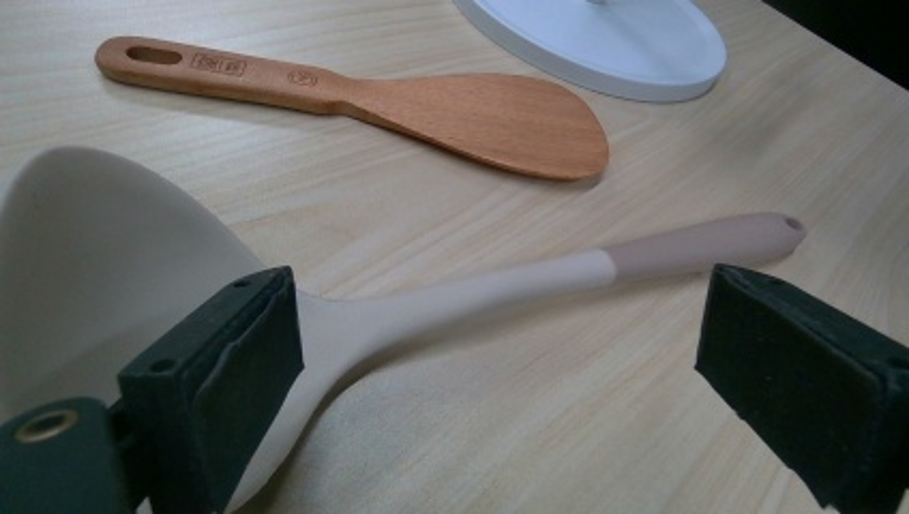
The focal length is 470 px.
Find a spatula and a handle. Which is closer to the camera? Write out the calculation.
Spatula: at (509, 121), depth ~ 22.2 cm
Handle: at (140, 61), depth ~ 18.8 cm
Comparison: 18.8 < 22.2
Closer to the camera: handle
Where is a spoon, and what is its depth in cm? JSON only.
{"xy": [108, 234], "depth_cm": 10.4}
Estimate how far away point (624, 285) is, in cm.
18.7
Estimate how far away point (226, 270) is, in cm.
13.1
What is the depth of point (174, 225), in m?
0.120
